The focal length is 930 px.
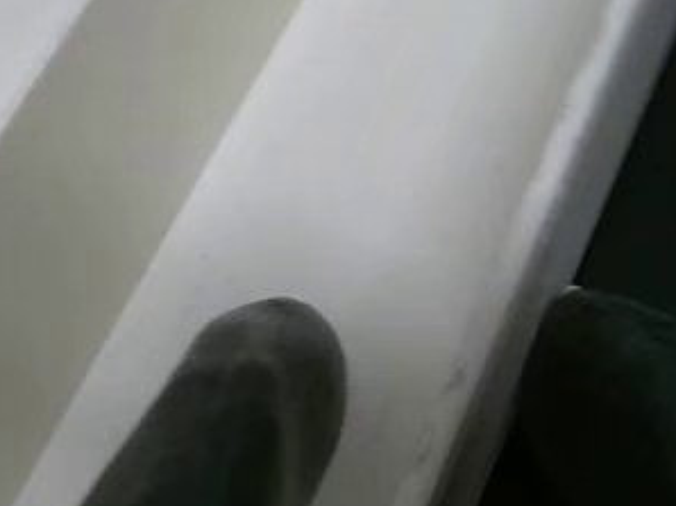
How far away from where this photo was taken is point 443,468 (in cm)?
8.8

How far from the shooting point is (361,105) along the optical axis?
0.14 meters

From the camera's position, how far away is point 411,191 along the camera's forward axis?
0.428 feet

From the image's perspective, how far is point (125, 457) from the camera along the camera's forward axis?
0.07 m

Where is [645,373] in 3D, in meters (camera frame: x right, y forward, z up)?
(0.028, 0.082, -0.011)

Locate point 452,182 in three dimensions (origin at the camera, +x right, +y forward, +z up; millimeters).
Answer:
(16, 126, 9)

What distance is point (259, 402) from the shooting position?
73 millimetres

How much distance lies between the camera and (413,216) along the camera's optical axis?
128mm

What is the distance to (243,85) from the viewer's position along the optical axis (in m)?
0.15

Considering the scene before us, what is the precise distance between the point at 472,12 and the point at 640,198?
0.05 m

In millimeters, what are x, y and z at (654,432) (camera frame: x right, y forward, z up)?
(24, 69, -14)

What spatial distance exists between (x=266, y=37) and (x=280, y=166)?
2.6 cm

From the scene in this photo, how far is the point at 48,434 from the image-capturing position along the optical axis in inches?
5.09

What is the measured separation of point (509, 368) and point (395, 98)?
6.0 cm

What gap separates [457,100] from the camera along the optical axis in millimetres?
134

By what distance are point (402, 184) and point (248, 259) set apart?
0.03 metres
